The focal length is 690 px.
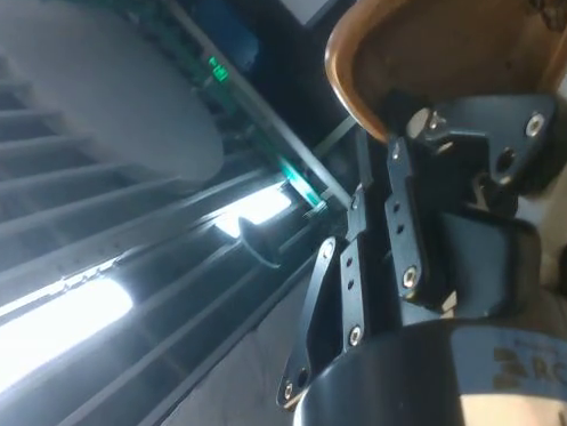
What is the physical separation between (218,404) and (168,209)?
933 millimetres

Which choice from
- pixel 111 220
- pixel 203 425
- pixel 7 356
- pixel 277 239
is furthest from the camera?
pixel 277 239

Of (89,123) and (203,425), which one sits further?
(89,123)

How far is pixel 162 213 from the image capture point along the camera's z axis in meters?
3.147

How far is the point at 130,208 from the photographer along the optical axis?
311.0 cm

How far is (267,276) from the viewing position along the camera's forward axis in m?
3.642

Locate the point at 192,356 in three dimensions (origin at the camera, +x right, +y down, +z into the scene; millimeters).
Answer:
(-374, 591, 2866)

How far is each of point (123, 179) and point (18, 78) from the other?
0.610 metres

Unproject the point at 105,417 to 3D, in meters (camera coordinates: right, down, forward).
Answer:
(-0.602, 0.694, 2.388)

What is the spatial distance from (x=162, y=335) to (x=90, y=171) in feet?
2.529

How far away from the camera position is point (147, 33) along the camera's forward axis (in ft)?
14.008

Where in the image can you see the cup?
(448, 30)

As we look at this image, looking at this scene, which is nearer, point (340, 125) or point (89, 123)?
point (89, 123)

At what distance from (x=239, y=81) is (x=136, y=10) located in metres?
0.724

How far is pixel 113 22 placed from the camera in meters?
3.947

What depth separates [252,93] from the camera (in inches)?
166.42

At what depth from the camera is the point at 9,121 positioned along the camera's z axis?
289.0 centimetres

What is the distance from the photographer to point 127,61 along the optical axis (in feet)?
12.401
